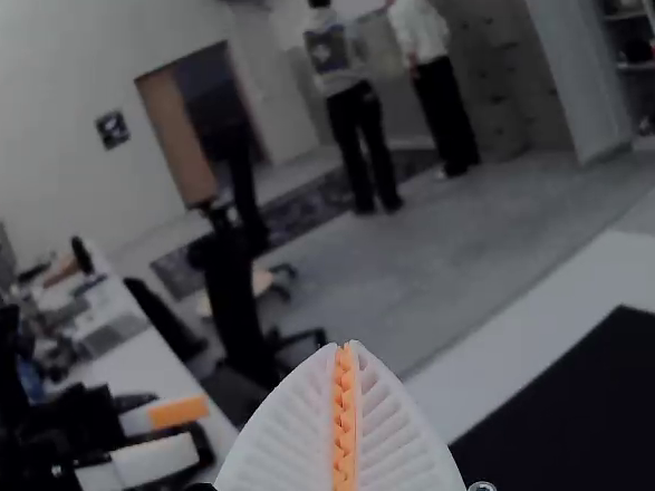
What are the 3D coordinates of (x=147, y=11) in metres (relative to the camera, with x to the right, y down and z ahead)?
(-2.077, -2.710, 6.369)

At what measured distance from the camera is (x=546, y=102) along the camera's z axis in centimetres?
438.4

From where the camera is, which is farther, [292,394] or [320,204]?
[320,204]

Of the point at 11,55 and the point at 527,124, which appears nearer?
the point at 527,124

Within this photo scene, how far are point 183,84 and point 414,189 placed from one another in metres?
3.19

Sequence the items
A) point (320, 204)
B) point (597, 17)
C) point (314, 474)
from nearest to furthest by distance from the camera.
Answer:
1. point (314, 474)
2. point (597, 17)
3. point (320, 204)

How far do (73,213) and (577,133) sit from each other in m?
5.26

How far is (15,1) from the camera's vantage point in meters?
5.67

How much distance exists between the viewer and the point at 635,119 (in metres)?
3.84

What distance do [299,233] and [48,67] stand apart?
11.663ft

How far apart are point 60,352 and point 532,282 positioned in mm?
2105

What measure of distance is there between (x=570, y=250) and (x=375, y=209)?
6.977 feet

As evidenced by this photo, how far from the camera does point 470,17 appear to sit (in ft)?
15.20

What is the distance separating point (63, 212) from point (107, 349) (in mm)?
5301

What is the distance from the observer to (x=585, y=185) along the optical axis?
364.5 cm

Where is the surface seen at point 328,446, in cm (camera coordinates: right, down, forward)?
(0.0, 3.9, 11.5)

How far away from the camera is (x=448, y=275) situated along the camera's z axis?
3.30 metres

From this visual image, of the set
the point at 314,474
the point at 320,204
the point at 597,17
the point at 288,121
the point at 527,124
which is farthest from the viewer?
the point at 288,121

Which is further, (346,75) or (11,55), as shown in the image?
(11,55)

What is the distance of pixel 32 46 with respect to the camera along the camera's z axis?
588.7 cm

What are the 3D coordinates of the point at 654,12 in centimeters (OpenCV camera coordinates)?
(179.5, -129.6, 268.8)

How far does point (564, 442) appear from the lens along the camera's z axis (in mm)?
648

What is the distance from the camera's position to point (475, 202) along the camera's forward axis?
4225 millimetres
